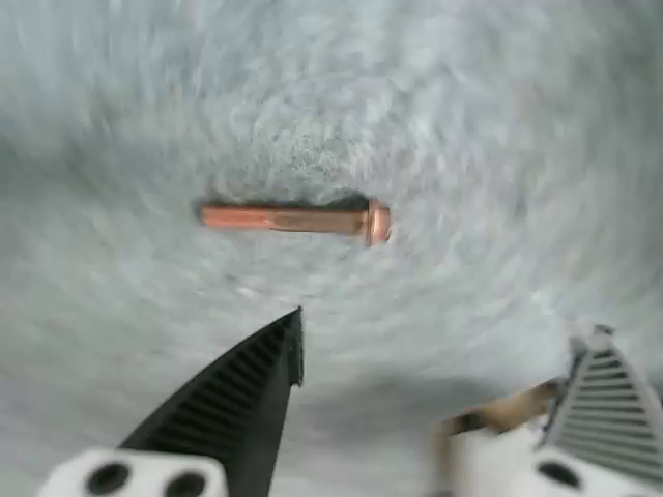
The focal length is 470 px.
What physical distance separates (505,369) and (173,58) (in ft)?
0.674

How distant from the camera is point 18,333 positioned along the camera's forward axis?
215mm

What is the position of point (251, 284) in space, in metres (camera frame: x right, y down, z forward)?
(-0.035, 0.016, 0.204)

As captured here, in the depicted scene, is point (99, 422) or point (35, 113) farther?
point (99, 422)

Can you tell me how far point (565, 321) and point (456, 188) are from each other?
0.304ft

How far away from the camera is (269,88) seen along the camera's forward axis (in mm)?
164

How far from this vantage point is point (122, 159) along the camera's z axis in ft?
0.575

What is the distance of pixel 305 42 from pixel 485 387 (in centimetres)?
18.9

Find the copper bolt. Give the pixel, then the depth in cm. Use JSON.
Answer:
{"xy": [295, 217], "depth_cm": 18.4}

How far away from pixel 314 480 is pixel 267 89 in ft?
0.723

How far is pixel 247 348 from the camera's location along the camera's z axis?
0.368ft

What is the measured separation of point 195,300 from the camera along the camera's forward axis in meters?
0.208

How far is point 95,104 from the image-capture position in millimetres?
165

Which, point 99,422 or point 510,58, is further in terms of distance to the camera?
point 99,422

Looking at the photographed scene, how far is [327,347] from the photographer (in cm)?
22.5

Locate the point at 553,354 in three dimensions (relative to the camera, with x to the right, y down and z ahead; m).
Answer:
(0.111, 0.054, 0.235)

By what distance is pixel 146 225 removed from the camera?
189 mm

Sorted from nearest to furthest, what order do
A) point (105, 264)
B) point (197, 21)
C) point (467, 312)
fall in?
point (197, 21), point (105, 264), point (467, 312)
